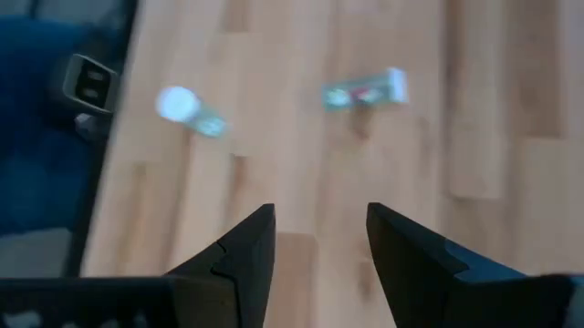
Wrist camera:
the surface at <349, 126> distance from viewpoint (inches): 10.0
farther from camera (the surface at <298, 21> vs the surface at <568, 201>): surface at <298, 21>
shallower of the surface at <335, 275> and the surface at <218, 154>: surface at <335, 275>
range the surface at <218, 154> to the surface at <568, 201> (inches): 11.0
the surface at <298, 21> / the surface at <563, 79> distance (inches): 8.8
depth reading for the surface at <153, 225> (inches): 10.8
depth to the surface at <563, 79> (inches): 8.9
